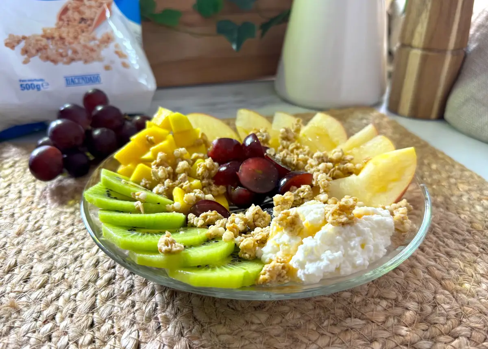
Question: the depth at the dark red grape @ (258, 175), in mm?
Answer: Looks like 345 mm.

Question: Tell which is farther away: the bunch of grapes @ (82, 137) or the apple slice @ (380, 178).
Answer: Looks like the bunch of grapes.

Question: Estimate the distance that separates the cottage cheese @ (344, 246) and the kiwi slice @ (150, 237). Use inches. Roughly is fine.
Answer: 4 in

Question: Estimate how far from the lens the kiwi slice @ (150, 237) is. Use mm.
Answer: The kiwi slice @ (150, 237) sits about 297 mm away.

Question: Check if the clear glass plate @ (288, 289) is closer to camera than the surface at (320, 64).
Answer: yes

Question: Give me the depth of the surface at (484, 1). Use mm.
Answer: Its depth is about 496 mm.

